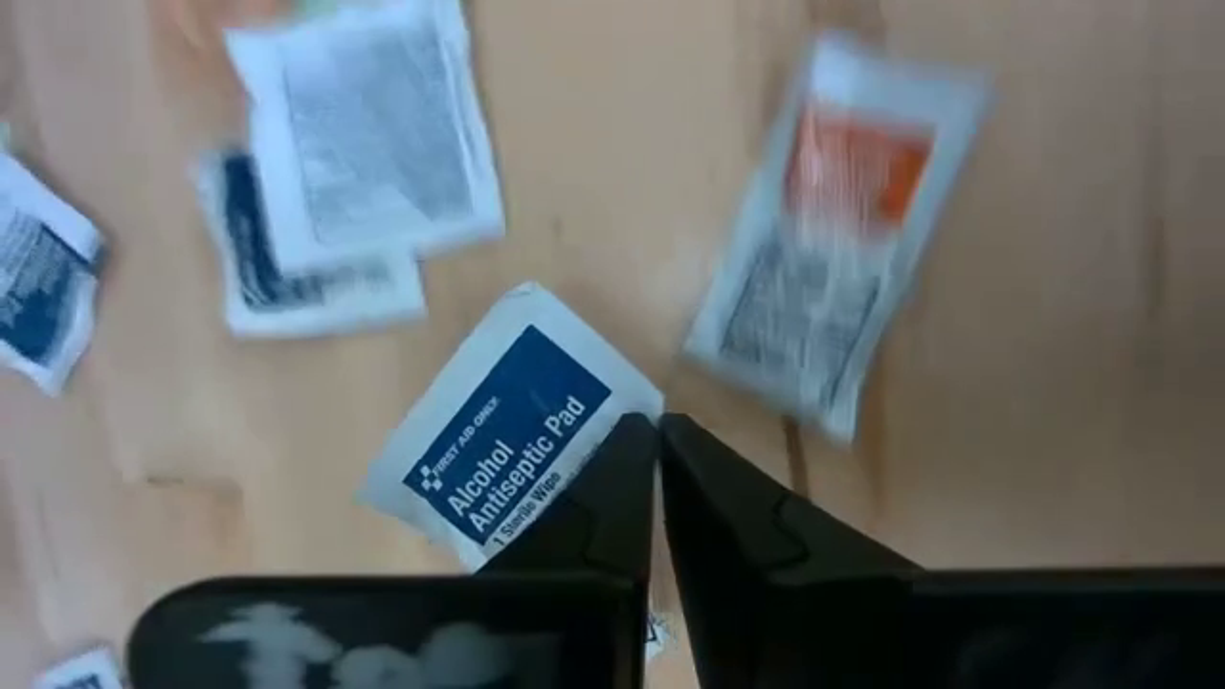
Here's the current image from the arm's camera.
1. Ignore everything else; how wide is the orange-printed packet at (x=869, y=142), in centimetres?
3.1 centimetres
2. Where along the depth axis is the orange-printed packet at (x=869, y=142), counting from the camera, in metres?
0.105 metres
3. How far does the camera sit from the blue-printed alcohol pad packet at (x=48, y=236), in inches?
6.5 inches
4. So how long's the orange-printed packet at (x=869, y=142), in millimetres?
61 millimetres
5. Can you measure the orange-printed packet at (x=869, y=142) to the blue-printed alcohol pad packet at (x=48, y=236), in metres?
0.203 metres
